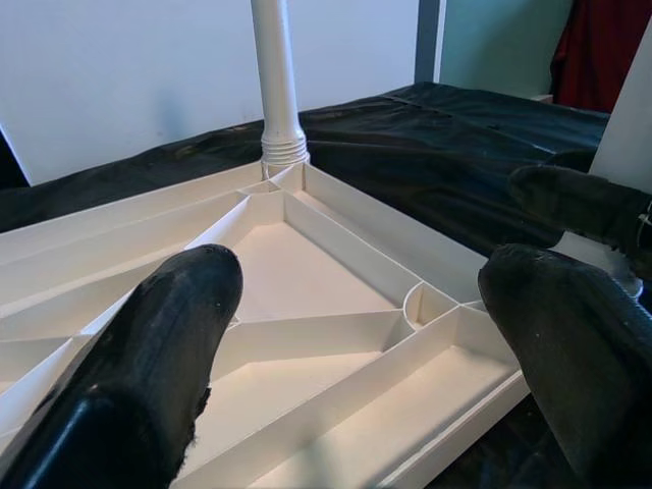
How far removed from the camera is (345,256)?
319 mm

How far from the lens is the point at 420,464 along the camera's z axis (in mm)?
176

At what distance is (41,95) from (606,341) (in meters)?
0.601

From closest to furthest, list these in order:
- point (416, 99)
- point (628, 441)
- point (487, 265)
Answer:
point (628, 441), point (487, 265), point (416, 99)

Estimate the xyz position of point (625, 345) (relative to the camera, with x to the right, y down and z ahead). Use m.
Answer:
(0.044, 0.016, 0.061)

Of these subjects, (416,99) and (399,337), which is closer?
(399,337)

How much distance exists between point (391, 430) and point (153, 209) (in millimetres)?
302

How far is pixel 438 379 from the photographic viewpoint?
22.5 centimetres

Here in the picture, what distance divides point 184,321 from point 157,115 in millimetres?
566

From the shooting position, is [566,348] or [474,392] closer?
[566,348]

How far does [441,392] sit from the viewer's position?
21.7cm

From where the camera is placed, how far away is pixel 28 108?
0.475m

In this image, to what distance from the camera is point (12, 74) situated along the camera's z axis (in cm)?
46.0

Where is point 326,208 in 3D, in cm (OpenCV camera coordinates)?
(-0.4, -3.3, 39.7)

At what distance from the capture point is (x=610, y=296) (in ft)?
0.218

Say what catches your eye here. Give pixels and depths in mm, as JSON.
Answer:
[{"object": "ribbed underside", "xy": [337, 306], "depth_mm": 281}]

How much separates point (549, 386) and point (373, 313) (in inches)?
6.42

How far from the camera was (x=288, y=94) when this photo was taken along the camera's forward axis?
37.6cm
